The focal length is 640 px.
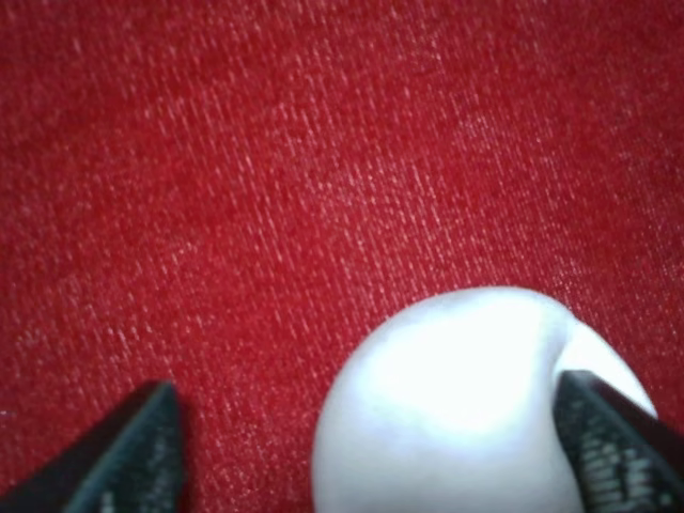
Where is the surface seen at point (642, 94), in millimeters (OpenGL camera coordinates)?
(60, 33, -129)

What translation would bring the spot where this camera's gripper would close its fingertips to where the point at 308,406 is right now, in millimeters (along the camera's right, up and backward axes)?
(-11, 2, -10)

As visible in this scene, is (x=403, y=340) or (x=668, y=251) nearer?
(x=403, y=340)

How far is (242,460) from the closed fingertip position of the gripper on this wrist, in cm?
2.8

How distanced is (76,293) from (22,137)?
0.104ft

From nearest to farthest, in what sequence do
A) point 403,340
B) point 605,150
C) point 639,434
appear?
point 639,434
point 403,340
point 605,150

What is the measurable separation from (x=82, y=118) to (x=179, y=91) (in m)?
0.02

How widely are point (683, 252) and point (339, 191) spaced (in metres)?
0.07

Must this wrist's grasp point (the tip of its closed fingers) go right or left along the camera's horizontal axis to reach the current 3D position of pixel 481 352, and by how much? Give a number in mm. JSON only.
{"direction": "right", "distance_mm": 18}

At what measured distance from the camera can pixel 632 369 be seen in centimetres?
13.1

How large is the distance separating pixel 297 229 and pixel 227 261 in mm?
15

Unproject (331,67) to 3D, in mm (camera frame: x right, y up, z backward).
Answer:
(-2, 38, -127)

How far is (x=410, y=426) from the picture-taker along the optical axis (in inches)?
3.98

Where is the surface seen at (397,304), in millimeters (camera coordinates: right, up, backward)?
(12, -9, -130)

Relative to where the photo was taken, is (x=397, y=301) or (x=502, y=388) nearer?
(x=502, y=388)

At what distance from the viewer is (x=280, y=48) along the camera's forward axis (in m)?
0.13

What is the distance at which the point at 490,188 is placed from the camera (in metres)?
0.13

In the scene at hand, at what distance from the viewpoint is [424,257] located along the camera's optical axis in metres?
0.13

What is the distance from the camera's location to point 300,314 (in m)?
0.13

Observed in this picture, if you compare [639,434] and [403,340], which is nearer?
[639,434]

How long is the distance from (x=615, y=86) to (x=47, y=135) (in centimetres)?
11.1

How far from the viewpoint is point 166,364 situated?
129 mm

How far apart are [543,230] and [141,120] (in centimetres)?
8.2

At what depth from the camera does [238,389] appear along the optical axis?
0.424 ft

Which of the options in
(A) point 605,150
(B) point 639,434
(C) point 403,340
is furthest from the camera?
(A) point 605,150

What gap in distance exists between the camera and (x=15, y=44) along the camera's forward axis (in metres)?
0.12
